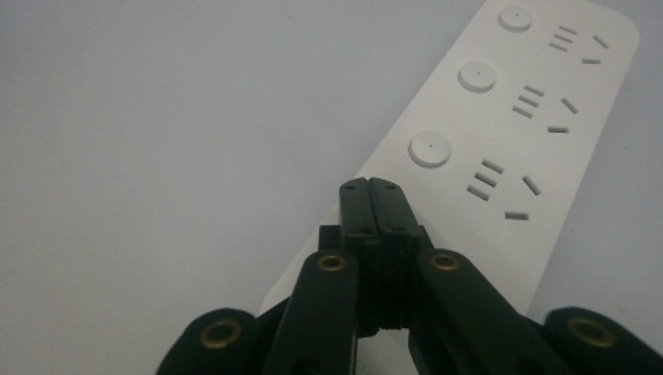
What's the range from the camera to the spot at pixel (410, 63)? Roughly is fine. Around 7 inches.
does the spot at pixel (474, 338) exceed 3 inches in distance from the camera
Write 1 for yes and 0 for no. 0
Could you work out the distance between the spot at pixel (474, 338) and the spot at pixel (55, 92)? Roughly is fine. Looks like 9 inches.
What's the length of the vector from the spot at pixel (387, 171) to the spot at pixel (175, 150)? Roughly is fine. Looks like 4 inches.
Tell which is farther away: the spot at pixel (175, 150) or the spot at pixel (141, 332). Probably the spot at pixel (175, 150).
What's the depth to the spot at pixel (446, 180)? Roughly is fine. Close to 5 inches.
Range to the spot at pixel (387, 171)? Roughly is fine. Around 5 inches.
